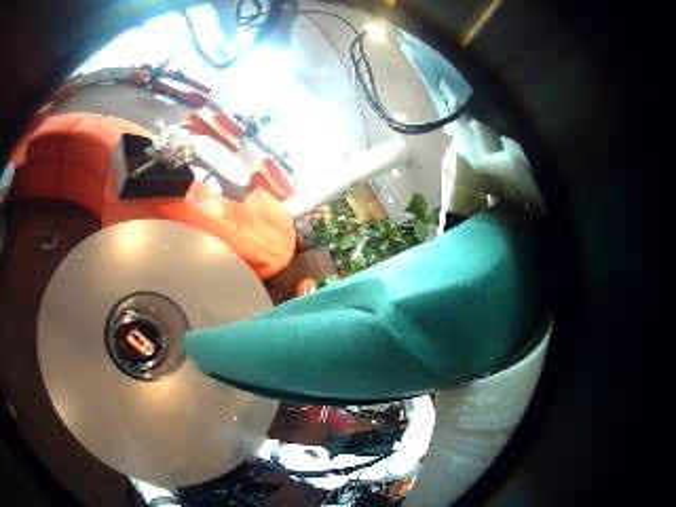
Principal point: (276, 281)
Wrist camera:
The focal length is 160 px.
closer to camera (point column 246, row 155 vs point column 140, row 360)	Point column 140, row 360.
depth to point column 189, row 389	35.8 cm.
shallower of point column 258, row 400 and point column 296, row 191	Point column 258, row 400.
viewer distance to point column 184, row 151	64.3 cm.
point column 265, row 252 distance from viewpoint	120.4 cm.
